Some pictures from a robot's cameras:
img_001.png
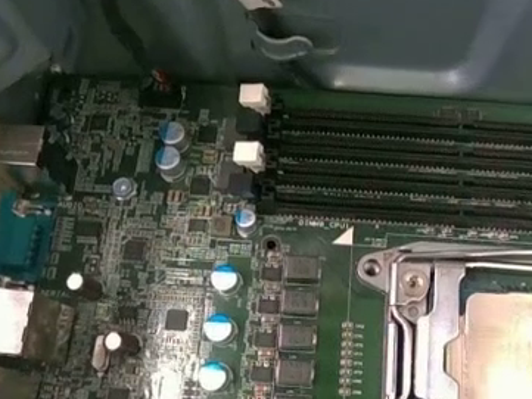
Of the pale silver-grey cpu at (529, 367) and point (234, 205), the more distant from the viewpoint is point (234, 205).
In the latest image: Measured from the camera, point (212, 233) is 19 centimeters away.
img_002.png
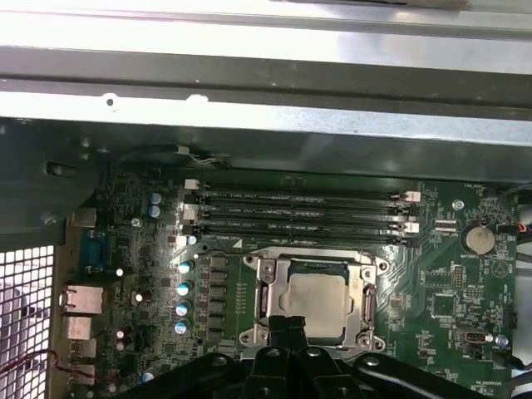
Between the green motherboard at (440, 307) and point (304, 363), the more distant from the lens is the green motherboard at (440, 307).
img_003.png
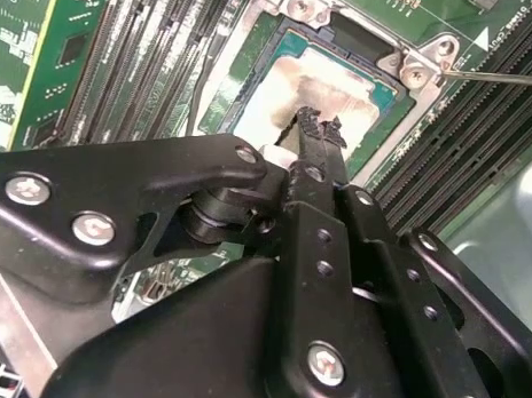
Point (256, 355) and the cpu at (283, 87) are 11 centimeters apart.
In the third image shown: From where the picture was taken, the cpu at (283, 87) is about 16 centimeters away.
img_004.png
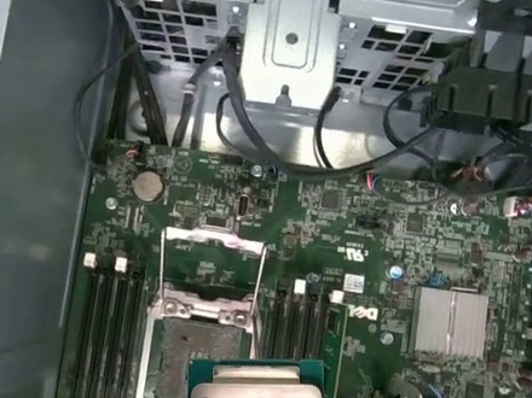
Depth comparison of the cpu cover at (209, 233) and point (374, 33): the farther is the cpu cover at (209, 233).
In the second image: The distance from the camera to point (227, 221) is 23 centimeters.
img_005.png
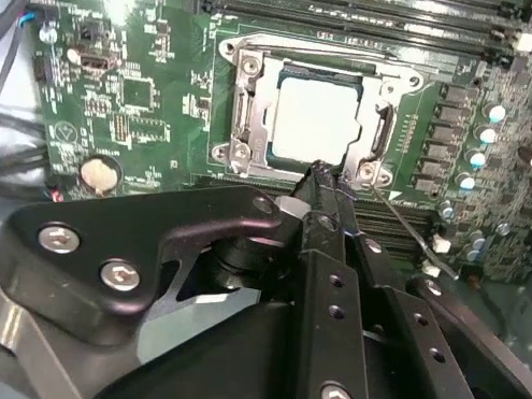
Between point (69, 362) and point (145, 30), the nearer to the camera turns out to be point (69, 362).
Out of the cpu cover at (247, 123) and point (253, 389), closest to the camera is point (253, 389).
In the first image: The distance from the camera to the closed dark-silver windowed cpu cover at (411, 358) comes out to 17 centimeters.
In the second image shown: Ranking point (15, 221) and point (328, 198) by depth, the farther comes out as point (328, 198).
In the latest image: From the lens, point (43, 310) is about 7 centimeters away.
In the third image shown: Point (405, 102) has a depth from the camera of 16 centimeters.
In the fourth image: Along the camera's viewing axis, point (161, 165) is 33 centimeters out.
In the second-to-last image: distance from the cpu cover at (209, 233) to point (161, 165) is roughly 6 centimeters
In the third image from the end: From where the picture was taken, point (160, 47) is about 15 centimeters away.
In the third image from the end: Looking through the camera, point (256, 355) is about 7 centimeters away.
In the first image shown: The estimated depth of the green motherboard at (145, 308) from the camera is 18 centimeters.
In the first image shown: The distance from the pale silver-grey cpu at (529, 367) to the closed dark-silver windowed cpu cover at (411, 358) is 3 centimeters.
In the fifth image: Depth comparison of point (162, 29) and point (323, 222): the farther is point (162, 29).
